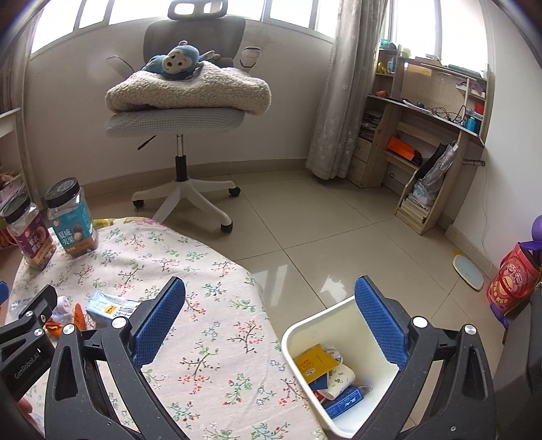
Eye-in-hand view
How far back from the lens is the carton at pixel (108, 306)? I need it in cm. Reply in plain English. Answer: The camera depth at the carton at pixel (108, 306) is 23.5 cm.
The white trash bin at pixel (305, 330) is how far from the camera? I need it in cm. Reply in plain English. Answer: The z-distance from the camera to the white trash bin at pixel (305, 330) is 31.2 cm.
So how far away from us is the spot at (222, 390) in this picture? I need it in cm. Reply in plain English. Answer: The z-distance from the camera to the spot at (222, 390) is 20.2 cm.
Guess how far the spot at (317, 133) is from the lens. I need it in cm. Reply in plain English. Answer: Seen from the camera, the spot at (317, 133) lies at a depth of 129.8 cm.
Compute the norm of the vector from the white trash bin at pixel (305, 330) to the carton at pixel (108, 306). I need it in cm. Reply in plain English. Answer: The distance from the white trash bin at pixel (305, 330) to the carton at pixel (108, 306) is 32.7 cm.
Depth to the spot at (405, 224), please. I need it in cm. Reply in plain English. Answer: The z-distance from the camera to the spot at (405, 224) is 113.1 cm.
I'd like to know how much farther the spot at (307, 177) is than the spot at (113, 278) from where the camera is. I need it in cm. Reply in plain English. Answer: The additional distance from the camera to the spot at (307, 177), beyond the spot at (113, 278), is 116.8 cm.
